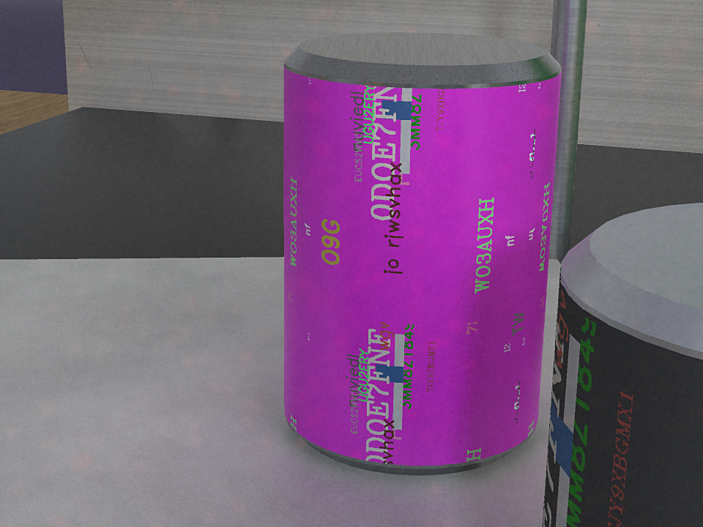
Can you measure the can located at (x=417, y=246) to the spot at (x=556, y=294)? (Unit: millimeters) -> It's about 181 mm.
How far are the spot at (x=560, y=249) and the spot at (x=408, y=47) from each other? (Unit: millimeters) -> Looks like 211 mm.
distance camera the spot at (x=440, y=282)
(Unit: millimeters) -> 306 mm, roughly.
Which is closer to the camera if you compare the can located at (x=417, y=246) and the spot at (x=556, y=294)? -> The can located at (x=417, y=246), I think.
